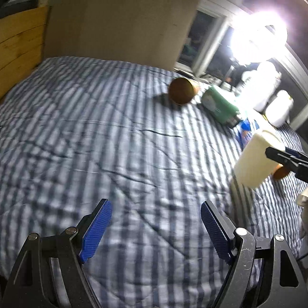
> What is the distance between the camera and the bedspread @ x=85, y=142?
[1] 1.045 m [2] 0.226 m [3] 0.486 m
[2]
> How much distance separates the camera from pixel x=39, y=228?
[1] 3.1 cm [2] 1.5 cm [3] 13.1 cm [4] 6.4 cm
[3]
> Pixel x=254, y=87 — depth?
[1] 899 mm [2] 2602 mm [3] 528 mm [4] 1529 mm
[3]
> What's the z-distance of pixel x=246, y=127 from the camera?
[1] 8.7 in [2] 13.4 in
[2]
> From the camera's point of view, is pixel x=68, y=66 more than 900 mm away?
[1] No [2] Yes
[1]
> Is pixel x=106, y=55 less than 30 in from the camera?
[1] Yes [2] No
[1]
